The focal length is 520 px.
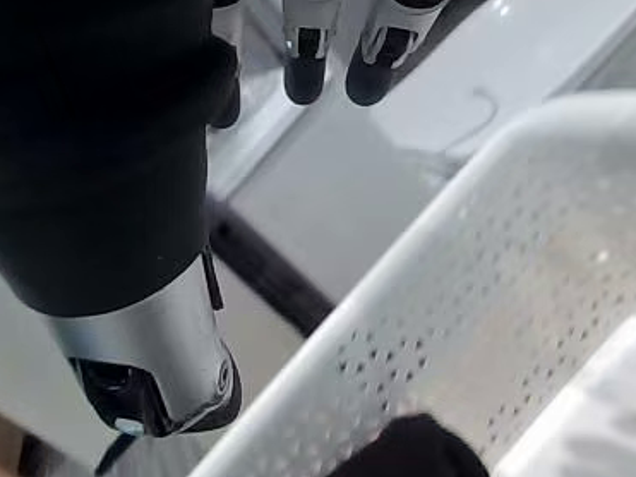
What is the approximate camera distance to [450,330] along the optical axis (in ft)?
0.987

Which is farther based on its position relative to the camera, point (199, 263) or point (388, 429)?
point (388, 429)

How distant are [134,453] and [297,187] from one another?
1279mm

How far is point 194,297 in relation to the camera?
89mm

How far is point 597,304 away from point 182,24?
0.305 m

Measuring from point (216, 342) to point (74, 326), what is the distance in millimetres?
32

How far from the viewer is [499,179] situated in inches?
11.23

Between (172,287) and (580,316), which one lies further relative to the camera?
(580,316)

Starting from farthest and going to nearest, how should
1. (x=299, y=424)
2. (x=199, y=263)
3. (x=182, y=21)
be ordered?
1. (x=299, y=424)
2. (x=199, y=263)
3. (x=182, y=21)

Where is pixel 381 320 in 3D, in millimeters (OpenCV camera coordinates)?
(32, 43, 288)

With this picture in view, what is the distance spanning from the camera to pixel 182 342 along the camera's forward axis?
0.090m

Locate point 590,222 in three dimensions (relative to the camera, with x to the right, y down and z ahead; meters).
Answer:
(0.131, -0.009, 0.279)

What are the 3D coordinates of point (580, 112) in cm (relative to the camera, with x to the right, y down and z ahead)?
(11.0, -5.4, 24.1)

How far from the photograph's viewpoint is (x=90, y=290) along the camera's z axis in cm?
7.4

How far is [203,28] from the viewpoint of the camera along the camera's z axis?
0.227 ft

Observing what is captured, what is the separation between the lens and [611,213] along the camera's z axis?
0.264 m

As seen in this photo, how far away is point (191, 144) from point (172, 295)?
26 mm

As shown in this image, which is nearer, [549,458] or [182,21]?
[182,21]

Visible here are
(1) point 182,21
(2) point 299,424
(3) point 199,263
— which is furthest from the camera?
(2) point 299,424

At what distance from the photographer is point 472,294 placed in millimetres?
302

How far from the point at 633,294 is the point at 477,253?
80 mm

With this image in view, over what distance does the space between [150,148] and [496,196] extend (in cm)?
25.3

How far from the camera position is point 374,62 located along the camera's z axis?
0.551 ft
